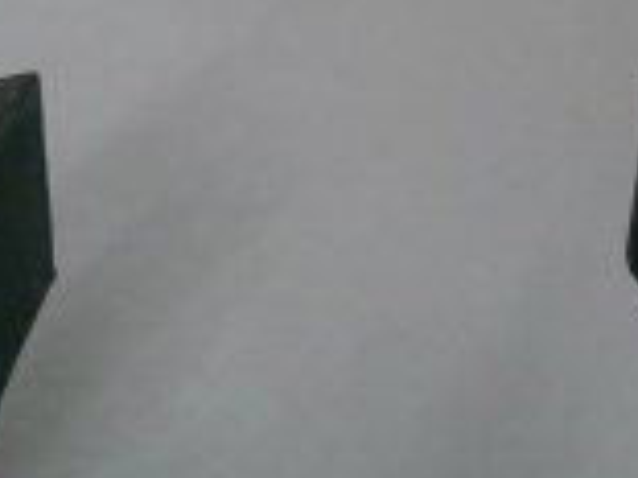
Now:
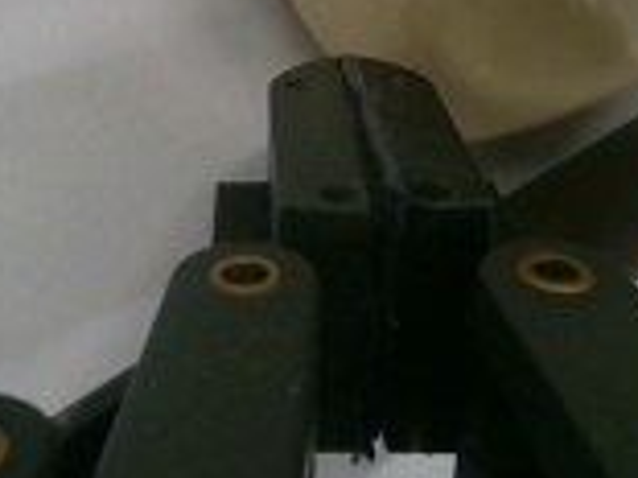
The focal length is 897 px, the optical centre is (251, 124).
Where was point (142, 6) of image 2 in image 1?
out of view
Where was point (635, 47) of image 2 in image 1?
out of view
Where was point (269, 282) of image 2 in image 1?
on the gripper
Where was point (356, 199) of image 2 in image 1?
on the gripper
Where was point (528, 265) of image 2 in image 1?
on the gripper
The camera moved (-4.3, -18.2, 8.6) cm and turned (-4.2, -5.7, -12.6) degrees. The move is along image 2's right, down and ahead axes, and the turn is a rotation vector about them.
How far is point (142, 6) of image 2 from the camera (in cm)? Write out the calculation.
In image 1: out of view, so can't triangulate
Depth ≈ 12.0 cm
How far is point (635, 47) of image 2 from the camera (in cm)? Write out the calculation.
In image 1: out of view, so can't triangulate
Depth ≈ 9.1 cm
